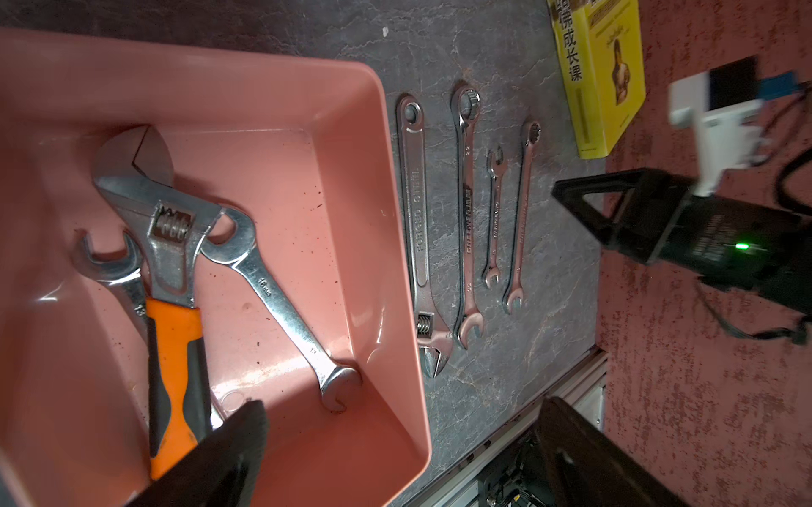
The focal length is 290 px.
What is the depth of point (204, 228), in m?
0.160
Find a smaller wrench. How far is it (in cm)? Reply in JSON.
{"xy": [497, 167], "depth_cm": 32.9}
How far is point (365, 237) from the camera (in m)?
0.186
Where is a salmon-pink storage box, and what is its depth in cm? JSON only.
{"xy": [275, 127], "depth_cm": 19.0}
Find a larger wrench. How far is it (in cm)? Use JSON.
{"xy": [435, 339], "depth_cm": 28.7}
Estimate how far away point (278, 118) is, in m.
0.178
